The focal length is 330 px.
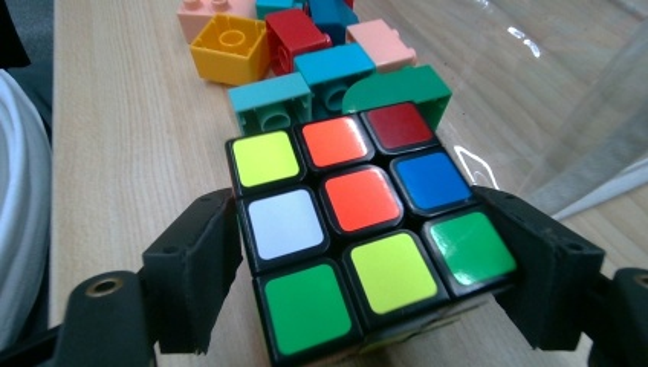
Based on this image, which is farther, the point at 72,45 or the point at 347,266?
the point at 72,45

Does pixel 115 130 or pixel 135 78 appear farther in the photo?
pixel 135 78

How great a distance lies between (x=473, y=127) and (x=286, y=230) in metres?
0.14

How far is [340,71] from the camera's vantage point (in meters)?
0.14

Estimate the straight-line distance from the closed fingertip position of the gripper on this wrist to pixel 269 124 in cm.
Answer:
5.7

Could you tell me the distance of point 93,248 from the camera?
131 mm

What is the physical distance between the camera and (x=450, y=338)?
117 millimetres

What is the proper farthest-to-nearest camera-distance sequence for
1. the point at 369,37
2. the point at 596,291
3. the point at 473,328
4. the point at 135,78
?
the point at 135,78 > the point at 369,37 > the point at 473,328 > the point at 596,291

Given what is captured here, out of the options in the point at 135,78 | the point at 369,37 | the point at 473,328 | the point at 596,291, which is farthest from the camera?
the point at 135,78

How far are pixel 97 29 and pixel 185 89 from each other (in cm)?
8.5

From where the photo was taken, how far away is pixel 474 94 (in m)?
0.18

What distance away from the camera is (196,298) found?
0.211 ft

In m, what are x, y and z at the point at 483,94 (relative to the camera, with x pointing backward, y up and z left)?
(-0.183, 0.049, -0.088)

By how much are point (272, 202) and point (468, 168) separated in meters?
0.12

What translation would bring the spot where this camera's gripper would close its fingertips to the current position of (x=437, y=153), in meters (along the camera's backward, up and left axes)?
(0.032, 0.014, -0.019)

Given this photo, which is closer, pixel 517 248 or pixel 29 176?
pixel 517 248

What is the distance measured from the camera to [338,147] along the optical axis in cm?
8.0

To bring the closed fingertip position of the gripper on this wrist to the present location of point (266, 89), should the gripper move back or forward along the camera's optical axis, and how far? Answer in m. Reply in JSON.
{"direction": "forward", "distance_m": 0.024}

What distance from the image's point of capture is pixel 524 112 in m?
0.18

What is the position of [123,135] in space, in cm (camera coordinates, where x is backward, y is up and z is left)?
(-16.1, 2.4, 9.8)

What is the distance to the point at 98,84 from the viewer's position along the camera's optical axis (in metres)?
0.18

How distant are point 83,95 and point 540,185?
0.23 metres

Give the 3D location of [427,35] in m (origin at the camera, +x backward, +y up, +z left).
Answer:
(-0.209, 0.093, -0.065)

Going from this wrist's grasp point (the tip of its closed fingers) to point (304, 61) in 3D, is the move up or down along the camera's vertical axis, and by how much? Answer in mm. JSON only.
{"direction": "up", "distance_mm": 60}

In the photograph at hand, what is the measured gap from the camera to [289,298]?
61 millimetres

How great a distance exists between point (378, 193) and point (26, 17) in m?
1.79
